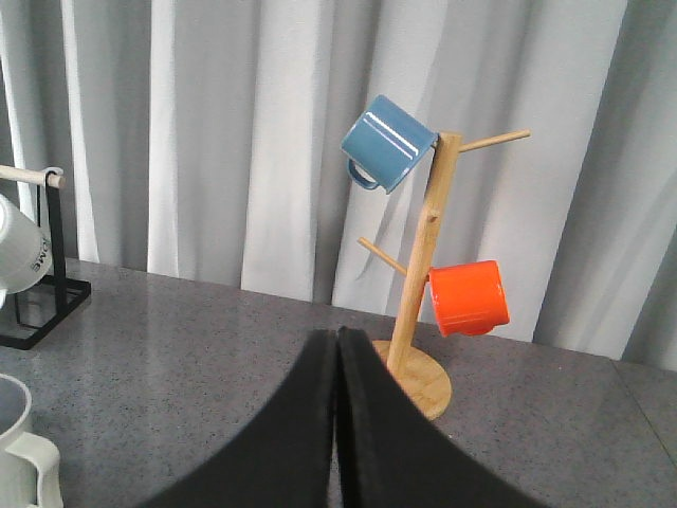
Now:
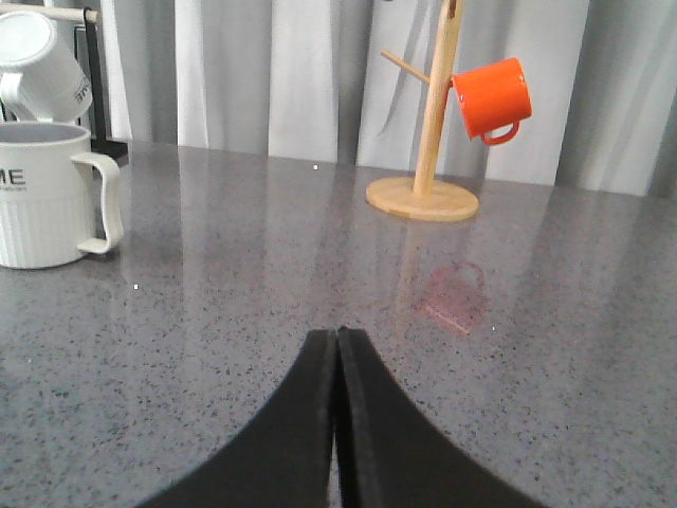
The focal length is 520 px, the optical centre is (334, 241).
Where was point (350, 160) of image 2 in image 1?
[326, 296]
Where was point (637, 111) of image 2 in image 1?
[619, 283]
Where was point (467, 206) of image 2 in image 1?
[439, 403]
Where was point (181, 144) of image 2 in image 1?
[150, 271]
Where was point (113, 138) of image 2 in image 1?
[79, 259]
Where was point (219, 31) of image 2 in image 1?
[195, 167]
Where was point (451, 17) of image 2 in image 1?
[431, 221]
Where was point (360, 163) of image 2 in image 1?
[336, 303]
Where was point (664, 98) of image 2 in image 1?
[647, 273]
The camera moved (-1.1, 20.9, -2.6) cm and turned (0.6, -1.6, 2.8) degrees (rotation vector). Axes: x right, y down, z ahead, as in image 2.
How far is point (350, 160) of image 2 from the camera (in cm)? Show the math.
Same point in image 1: (326, 296)
Lens distortion: small
Without the rotation = (326, 296) rotated by (-0.6, 1.6, -2.8) degrees = (343, 301)
Parallax in y = 301 - 160 = 141 px
Pixels from centre = 301 - 241 = 60 px
Depth = (focal length * move down - pixels from centre * move ahead) / parallax = (520 * 20.9 - 60 * (-2.6)) / 141 = (10868 - (-156)) / 141 = 11024 / 141 = 78.2 cm
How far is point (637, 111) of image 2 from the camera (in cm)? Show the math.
Same point in image 1: (619, 283)
Lens distortion: small
Without the rotation = (619, 283) rotated by (-0.6, 1.6, -2.8) degrees = (640, 275)
Parallax in y = 275 - 111 = 164 px
Pixels from centre = 275 - 241 = 34 px
Depth = (focal length * move down - pixels from centre * move ahead) / parallax = (520 * 20.9 - 34 * (-2.6)) / 164 = (10868 - (-88.4)) / 164 = 10956.4 / 164 = 66.8 cm
